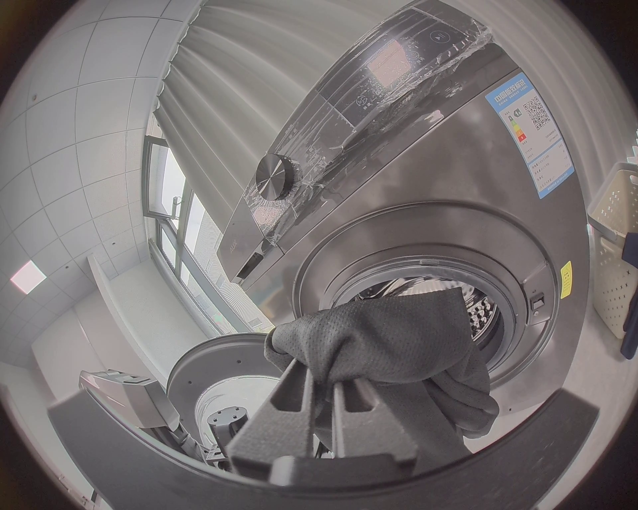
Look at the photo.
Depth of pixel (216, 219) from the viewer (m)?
approx. 1.106 m
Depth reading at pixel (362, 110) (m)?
approx. 0.127 m
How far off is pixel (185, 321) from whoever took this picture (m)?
approx. 2.686 m
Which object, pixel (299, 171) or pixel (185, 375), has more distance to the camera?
pixel (185, 375)
